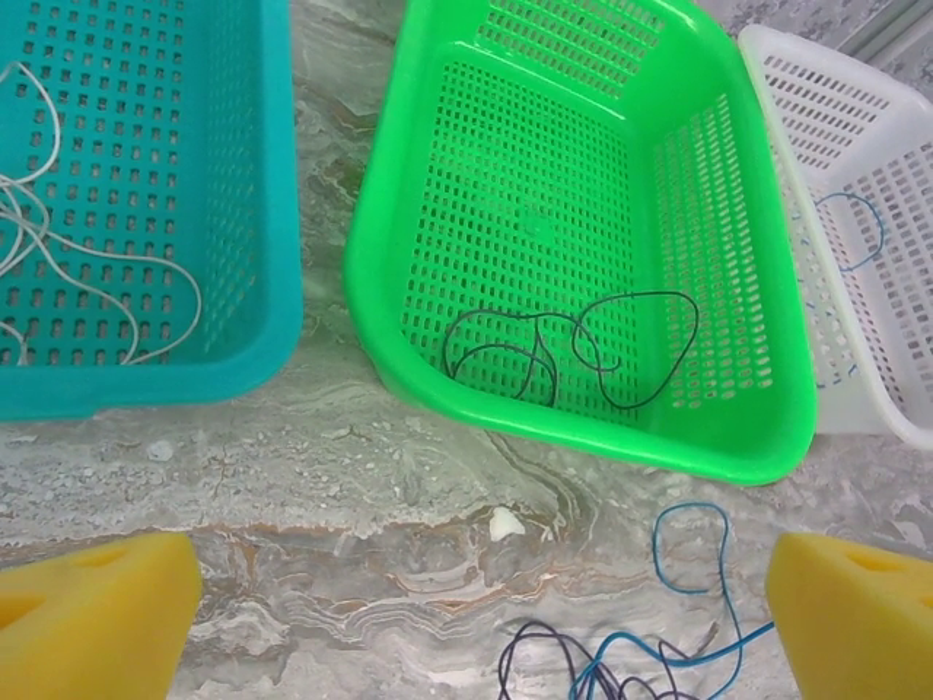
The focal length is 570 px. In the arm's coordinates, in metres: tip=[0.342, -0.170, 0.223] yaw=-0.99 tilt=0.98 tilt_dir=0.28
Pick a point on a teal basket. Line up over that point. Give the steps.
Teal basket: pixel (177, 166)
Going straight down, the gripper lands at: (303, 613)
Offset right in the picture: about -0.101 m
Offset up in the picture: about 0.224 m
Picture right, in the arm's axes = (cos(yaw), sin(yaw)) = (cos(-0.99), sin(-0.99)) = (0.549, -0.836)
Picture up, in the arm's axes = (-sin(yaw), cos(yaw)) = (0.836, 0.549)
Move = offset right * picture right + offset up * picture up = -0.101 * (0.549, -0.836) + 0.224 * (0.836, 0.549) = (0.132, 0.207) m
Goal = tip + move = (0.342, -0.170) + (0.132, 0.207) = (0.474, 0.037) m
Length of the move = sqrt(0.132^2 + 0.207^2) = 0.246 m
Lined up to begin with (within 0.02 m)? 0.246 >= 0.02, so no
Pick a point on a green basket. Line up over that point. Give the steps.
Green basket: pixel (572, 156)
Going straight down, the gripper lands at: (303, 613)
Offset right in the picture: about 0.162 m
Offset up in the picture: about 0.331 m
Picture right, in the arm's axes = (cos(yaw), sin(yaw)) = (cos(-0.99), sin(-0.99)) = (0.549, -0.836)
Picture up, in the arm's axes = (-sin(yaw), cos(yaw)) = (0.836, 0.549)
Move = offset right * picture right + offset up * picture up = 0.162 * (0.549, -0.836) + 0.331 * (0.836, 0.549) = (0.366, 0.046) m
Goal = tip + move = (0.342, -0.170) + (0.366, 0.046) = (0.708, -0.124) m
Length of the move = sqrt(0.366^2 + 0.046^2) = 0.369 m
Lined up to begin with (within 0.02 m)? 0.369 >= 0.02, so no
